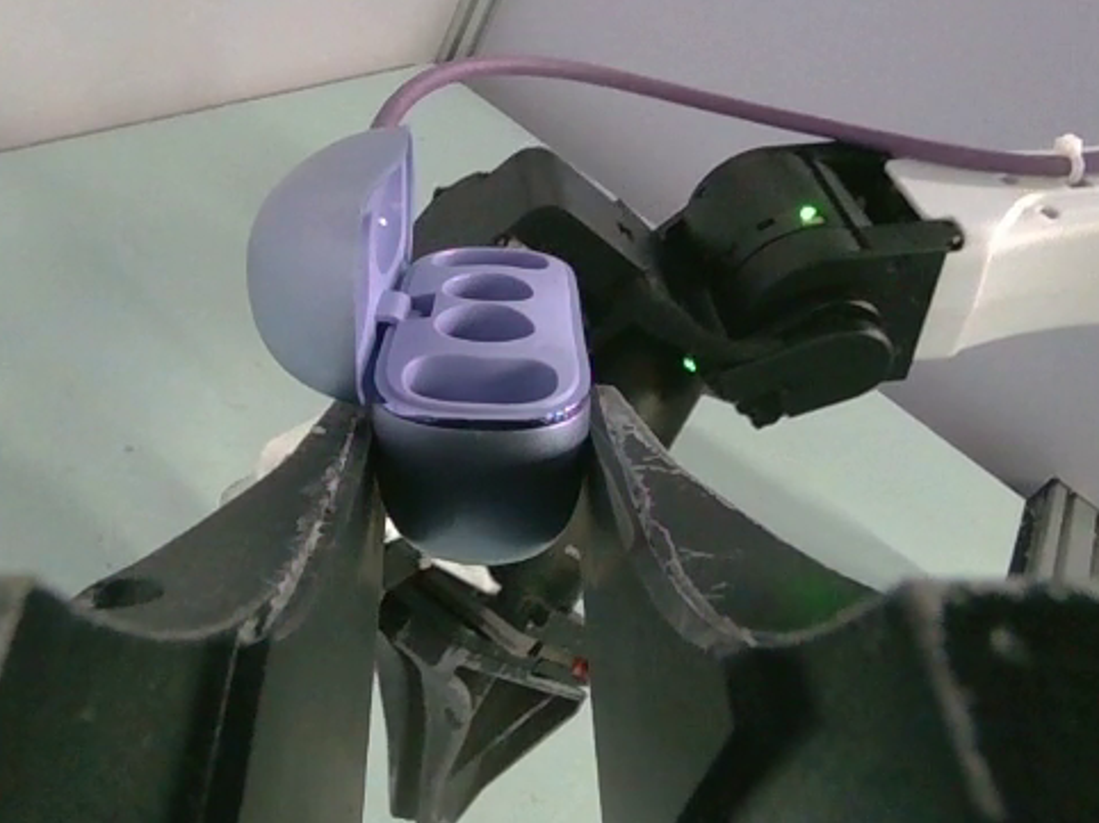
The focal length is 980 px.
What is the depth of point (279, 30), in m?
0.818
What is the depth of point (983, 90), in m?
0.822
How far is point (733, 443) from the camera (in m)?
0.735
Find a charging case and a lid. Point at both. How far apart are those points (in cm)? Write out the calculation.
Charging case: at (436, 338), depth ≈ 12.4 cm
Lid: at (329, 240), depth ≈ 12.4 cm
Difference in the image plane ≈ 1.8 cm
Depth difference = 12.4 - 12.4 = 0.0 cm
Distance = sqrt(difference in the image plane^2 + depth difference^2) = sqrt(1.8^2 + 0.0^2) = 1.8 cm
